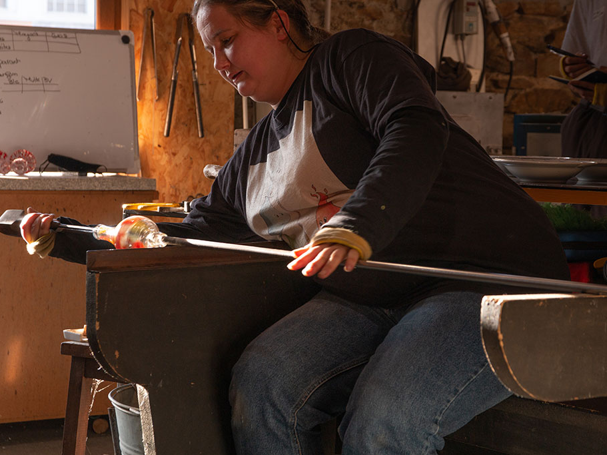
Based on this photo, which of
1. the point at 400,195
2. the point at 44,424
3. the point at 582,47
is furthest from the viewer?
the point at 582,47

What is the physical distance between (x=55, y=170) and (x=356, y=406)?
209 cm

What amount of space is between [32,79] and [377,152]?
81.9 inches

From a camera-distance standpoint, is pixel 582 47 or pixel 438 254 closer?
pixel 438 254

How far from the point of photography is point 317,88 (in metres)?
1.35

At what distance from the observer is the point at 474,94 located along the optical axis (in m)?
3.82

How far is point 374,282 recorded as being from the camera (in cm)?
122

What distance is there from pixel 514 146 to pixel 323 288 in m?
2.91

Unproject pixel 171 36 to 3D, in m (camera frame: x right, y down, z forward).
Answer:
(-0.57, -0.82, 3.19)

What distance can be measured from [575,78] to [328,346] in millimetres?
1588

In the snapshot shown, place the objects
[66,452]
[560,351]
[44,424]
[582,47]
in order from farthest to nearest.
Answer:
[582,47] > [44,424] > [66,452] > [560,351]

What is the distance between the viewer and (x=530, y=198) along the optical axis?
4.09ft

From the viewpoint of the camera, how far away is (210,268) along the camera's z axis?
1.23m

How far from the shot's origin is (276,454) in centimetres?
113

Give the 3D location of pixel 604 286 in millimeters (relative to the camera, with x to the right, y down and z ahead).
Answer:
(359, 71, 875)

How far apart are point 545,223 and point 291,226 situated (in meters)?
0.46

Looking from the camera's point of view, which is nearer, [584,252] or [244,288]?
[244,288]

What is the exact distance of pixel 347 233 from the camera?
945 mm

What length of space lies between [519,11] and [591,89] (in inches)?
75.3

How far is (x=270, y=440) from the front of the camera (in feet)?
3.73

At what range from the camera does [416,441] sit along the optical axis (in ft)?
3.27

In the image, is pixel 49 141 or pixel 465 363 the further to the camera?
pixel 49 141

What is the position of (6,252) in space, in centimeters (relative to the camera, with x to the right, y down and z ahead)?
(-103, 9, 258)
